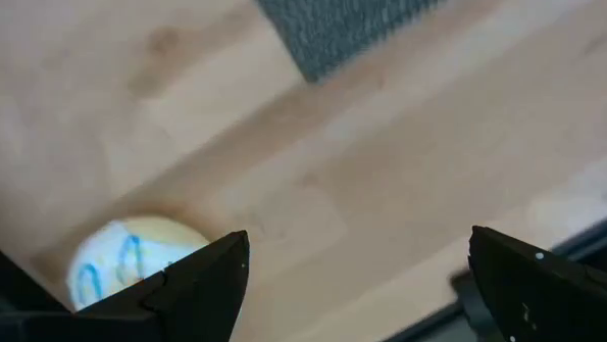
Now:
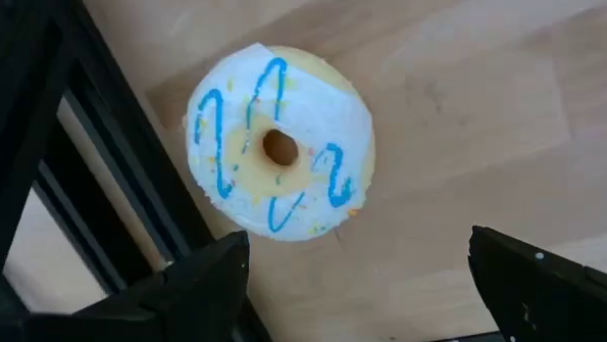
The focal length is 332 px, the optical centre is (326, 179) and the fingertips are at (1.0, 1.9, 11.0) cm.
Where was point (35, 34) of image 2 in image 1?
out of view
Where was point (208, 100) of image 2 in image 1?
[85, 271]
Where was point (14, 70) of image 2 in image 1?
out of view
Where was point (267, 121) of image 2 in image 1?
[135, 279]
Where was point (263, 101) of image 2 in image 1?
[128, 266]
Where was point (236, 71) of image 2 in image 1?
[101, 251]
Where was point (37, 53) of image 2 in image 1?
out of view
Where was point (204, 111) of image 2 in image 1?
[83, 280]
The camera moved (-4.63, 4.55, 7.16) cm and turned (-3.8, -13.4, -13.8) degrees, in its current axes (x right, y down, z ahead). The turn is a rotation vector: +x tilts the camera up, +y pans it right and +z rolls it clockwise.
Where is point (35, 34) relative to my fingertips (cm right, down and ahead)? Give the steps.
In image 1: out of view, so can't triangulate
Estimated depth ≈ 14.4 cm
Right of the camera ≈ -12.8 cm
Down from the camera ≈ -6.4 cm
From the fingertips = (right, down, depth) - fingertips = (-12.8, -6.4, 14.4) - (1.0, 1.9, 11.0) = (-13.8, -8.3, 3.4) cm
Between the fingers? no
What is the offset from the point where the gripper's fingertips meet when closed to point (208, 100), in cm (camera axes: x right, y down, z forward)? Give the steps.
In image 1: (85, 271)
Lens distortion: small
With the camera's turn undone = (85, 271) rotated by (3.8, 13.4, 13.8) degrees = (179, 195)
Shift in y = 195 - 100 = 95 px
Pixels from centre = 195 - 179 = 16 px
Depth = (focal length · move down - pixels from centre · move ahead) / shift = (332 · 4.55 - 16 · 7.16) / 95 = (1510.6 - 114.56) / 95 = 1396.04 / 95 = 14.7 cm
Right of the camera = (x - centre x) · depth / focal length = (208 - 326) · 14.7 / 332 = -5.2 cm
Down from the camera = (y - centre y) · depth / focal length = (100 - 179) · 14.7 / 332 = -3.5 cm
From the fingertips = (right, down, depth) - fingertips = (-5.2, -3.5, 14.7) - (1.0, 1.9, 11.0) = (-6.2, -5.4, 3.7) cm
Between the fingers? no
